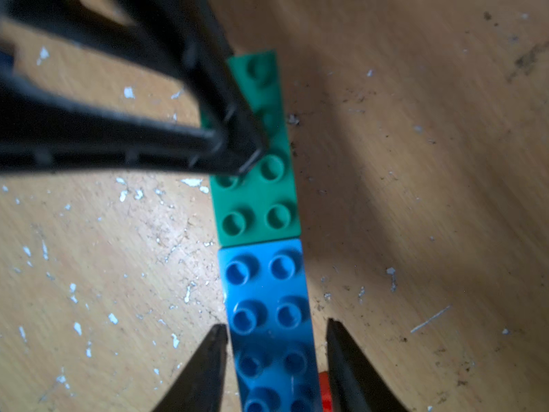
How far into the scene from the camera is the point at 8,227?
0.171 meters

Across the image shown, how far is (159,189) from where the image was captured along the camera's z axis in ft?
0.534

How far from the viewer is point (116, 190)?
0.540 ft

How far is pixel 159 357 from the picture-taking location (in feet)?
0.561

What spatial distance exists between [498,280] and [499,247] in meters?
0.021

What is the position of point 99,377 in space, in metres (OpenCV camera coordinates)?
(-0.135, 0.123, 0.175)

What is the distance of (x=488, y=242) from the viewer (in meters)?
0.155

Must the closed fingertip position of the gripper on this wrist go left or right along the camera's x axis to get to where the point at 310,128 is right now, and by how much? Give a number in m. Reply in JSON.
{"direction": "right", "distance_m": 0.025}

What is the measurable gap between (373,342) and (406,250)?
0.210 ft

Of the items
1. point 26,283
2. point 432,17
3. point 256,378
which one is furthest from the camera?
point 26,283

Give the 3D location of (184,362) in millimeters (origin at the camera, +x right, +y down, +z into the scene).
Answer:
(-67, 108, 170)

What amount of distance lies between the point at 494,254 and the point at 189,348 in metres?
0.220

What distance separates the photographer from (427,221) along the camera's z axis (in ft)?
0.511

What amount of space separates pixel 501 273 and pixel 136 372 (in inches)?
10.48

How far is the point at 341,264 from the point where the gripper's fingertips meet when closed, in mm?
81

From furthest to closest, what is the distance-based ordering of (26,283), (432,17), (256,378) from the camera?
(26,283), (432,17), (256,378)

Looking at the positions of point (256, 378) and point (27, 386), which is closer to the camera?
point (256, 378)

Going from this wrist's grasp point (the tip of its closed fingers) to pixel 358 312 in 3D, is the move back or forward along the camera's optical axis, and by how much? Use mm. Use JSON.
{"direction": "forward", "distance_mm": 66}

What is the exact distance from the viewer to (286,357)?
0.084 m

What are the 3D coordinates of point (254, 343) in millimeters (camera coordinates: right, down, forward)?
(-7, 47, 84)

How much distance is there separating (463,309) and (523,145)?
4.21 inches

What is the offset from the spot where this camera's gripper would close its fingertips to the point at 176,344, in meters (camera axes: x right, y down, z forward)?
(-0.071, 0.045, 0.074)

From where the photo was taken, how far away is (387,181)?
0.508ft

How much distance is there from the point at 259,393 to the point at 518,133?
205mm

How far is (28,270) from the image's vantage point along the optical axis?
6.79 inches

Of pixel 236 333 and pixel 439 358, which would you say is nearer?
pixel 236 333
